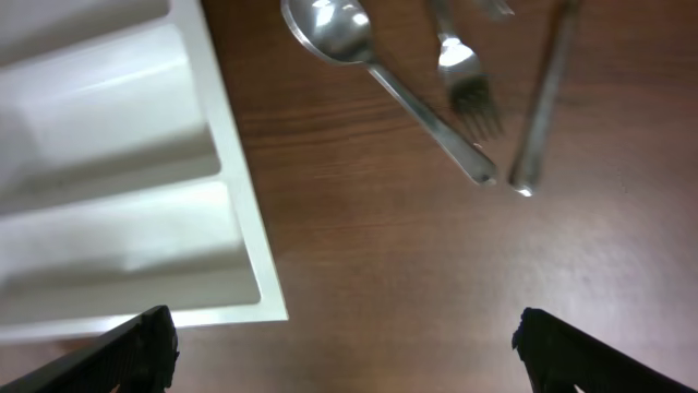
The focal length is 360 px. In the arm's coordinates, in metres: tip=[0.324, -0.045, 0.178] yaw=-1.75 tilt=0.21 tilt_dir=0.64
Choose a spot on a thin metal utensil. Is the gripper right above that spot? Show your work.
Thin metal utensil: at (466, 81)
Where the gripper would land: (385, 173)
Gap right in the image ≈ 0.054 m
Gap up in the image ≈ 0.069 m
Image right, in the arm's axes = (cos(yaw), sin(yaw)) = (cos(-1.75), sin(-1.75)) = (-0.178, -0.984)
Image up, in the arm's axes = (-sin(yaw), cos(yaw)) = (0.984, -0.178)
Move = gap right · image right + gap up · image up = 0.054 · (-0.178, -0.984) + 0.069 · (0.984, -0.178) = (0.058, -0.065) m
Goal = tip + move = (0.324, -0.045) + (0.058, -0.065) = (0.382, -0.110) m
Length of the move = √(0.058² + (-0.065)²) = 0.087 m
Lined up (within 0.02 m)? 0.087 ≥ 0.02, so no
